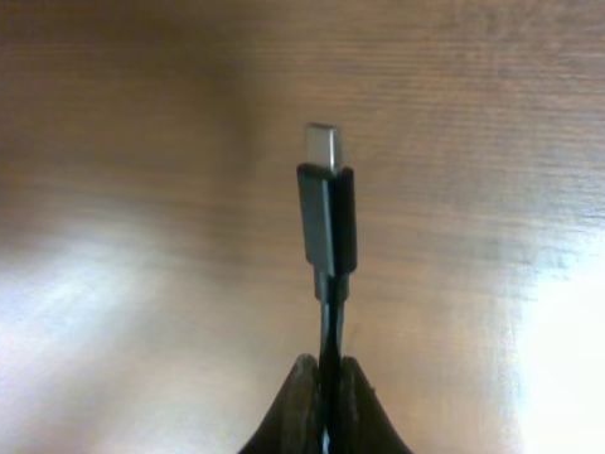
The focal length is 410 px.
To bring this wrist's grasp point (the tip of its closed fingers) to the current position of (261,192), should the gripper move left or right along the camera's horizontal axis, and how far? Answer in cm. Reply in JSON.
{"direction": "left", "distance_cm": 2.3}

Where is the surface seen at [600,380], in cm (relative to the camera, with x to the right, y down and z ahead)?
(12.3, 6.3, 15.9)

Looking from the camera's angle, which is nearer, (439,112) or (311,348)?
(439,112)

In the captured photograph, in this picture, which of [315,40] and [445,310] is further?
[445,310]

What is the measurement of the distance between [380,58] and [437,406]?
158 millimetres

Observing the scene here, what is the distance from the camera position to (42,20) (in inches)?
6.17

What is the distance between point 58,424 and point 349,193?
0.32 m

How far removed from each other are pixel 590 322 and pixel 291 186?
0.414 feet

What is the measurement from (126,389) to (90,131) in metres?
0.16

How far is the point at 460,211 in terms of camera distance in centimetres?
14.3

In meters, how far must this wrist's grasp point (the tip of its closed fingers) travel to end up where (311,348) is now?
0.10

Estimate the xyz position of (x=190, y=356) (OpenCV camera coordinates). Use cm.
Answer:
(-5.9, 6.9, 22.3)

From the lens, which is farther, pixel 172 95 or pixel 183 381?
pixel 183 381

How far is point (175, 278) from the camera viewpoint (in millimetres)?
198

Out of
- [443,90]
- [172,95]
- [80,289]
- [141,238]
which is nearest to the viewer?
[443,90]

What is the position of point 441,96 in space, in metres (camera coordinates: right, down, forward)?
(0.045, -0.042, 0.128)

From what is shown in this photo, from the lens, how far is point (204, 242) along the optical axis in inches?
7.22

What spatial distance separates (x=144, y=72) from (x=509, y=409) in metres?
0.21

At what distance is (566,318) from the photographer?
0.15m

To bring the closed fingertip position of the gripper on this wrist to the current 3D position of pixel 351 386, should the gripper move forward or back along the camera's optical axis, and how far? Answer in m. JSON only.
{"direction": "back", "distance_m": 0.020}

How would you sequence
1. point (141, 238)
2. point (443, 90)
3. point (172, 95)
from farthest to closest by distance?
point (141, 238), point (172, 95), point (443, 90)

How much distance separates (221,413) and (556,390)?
0.576 ft

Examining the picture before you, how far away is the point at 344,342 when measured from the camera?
0.19 m

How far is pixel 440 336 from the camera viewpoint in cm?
17.1

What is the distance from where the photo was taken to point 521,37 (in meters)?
0.11

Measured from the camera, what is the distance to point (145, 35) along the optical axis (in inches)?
5.82

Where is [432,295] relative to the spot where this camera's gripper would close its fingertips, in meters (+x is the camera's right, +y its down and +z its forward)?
(0.046, -0.007, 0.068)
